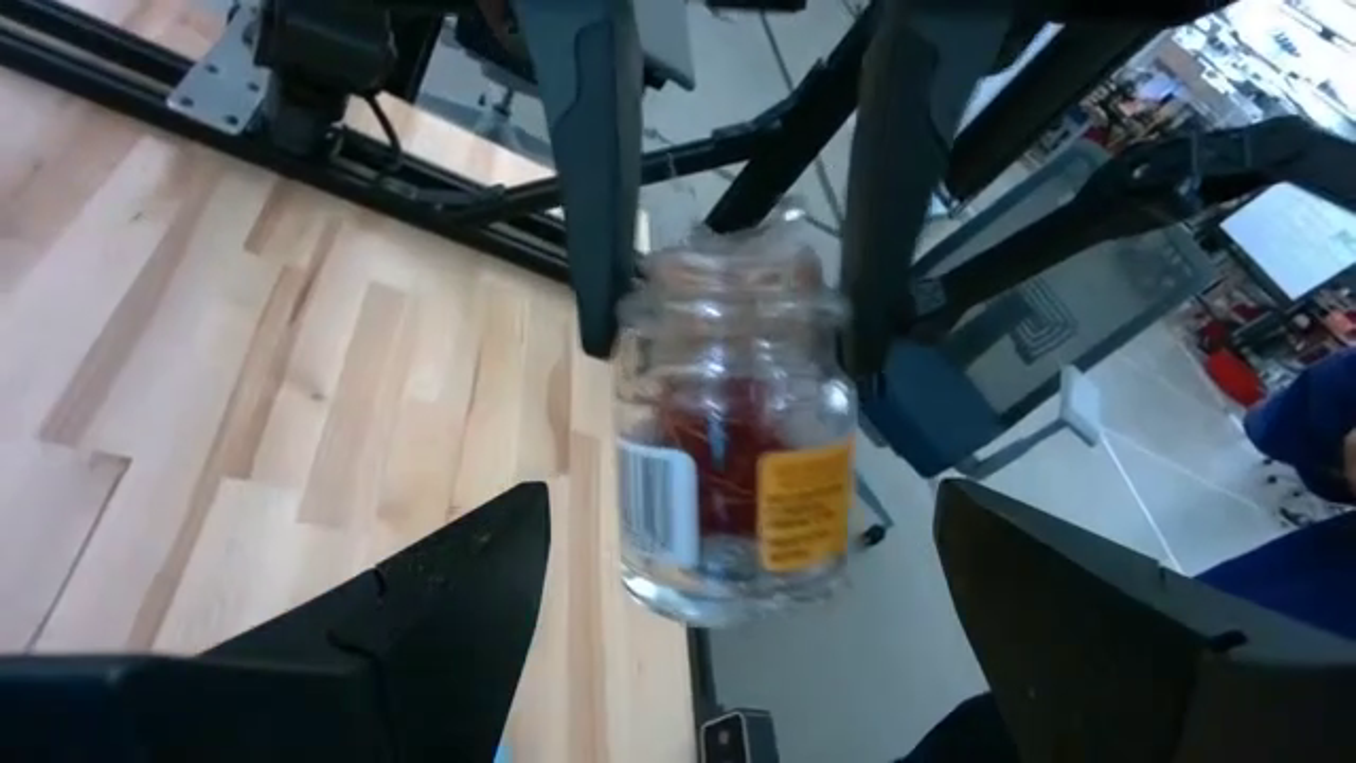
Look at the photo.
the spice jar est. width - 3.9 cm
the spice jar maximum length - 6.3 cm
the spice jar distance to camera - 10.3 cm
